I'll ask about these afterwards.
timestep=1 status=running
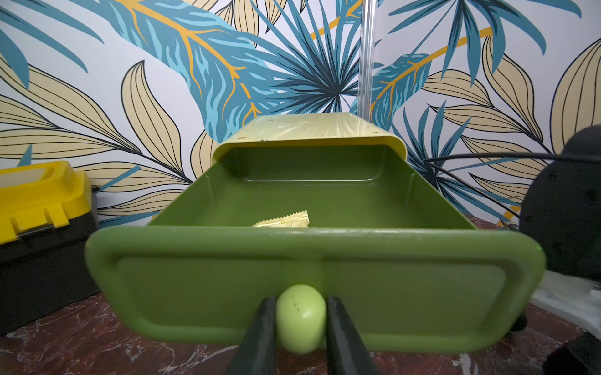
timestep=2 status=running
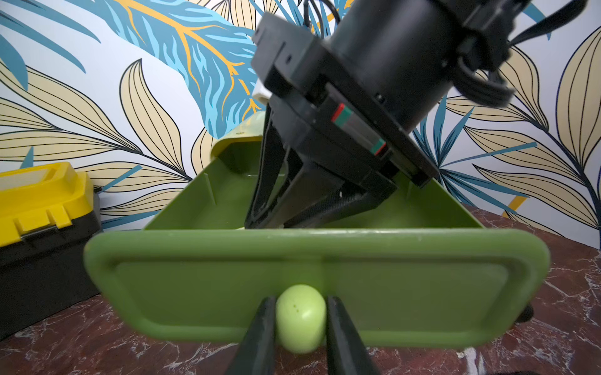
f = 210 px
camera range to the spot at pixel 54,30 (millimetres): 356
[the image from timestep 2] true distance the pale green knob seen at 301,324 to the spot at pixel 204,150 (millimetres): 526
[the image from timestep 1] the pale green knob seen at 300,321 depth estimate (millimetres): 80
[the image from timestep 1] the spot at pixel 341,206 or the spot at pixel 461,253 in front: spot at pixel 461,253
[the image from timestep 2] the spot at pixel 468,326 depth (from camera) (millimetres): 99
